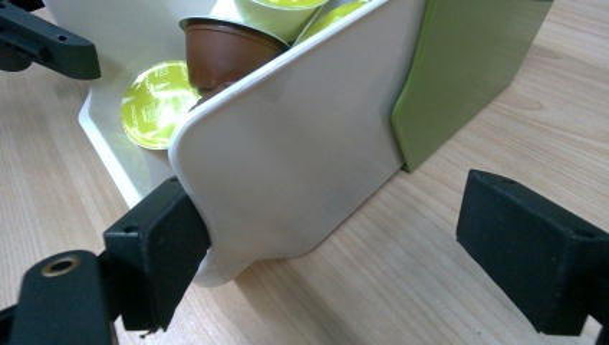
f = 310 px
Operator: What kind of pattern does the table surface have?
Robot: Light wood grain
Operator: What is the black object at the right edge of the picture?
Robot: It is one of the gripper's fingers.
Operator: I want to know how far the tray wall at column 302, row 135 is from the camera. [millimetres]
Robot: 88 mm
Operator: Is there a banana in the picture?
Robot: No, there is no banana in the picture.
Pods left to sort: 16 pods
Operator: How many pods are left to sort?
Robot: 16 pods
